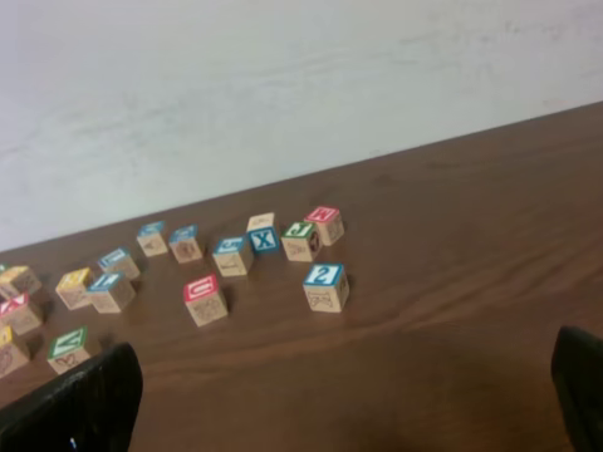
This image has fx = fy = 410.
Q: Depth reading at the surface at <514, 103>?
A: around 584 millimeters
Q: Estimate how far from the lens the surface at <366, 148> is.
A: around 610 millimeters
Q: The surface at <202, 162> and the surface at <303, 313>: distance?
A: around 335 millimeters
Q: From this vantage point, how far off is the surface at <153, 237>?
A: around 514 millimeters
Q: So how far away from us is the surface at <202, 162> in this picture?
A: around 612 millimeters
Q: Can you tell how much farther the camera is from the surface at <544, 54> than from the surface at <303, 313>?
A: around 187 millimeters
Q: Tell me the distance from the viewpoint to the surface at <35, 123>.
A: around 577 millimeters
